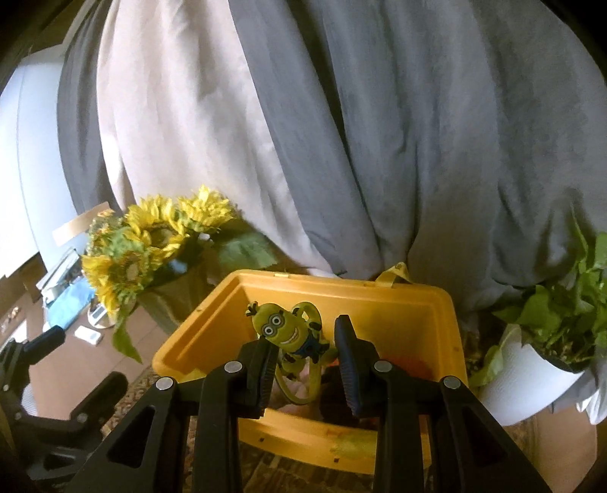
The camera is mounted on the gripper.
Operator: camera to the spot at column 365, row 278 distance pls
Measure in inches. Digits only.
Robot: 13.9
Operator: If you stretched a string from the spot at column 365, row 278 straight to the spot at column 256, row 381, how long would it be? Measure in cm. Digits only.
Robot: 30.1
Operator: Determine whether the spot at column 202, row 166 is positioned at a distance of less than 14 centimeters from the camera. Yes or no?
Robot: no
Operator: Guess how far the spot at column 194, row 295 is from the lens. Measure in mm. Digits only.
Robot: 325
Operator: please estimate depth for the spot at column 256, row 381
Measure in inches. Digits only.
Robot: 2.9
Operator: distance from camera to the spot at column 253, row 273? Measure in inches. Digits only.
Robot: 12.5
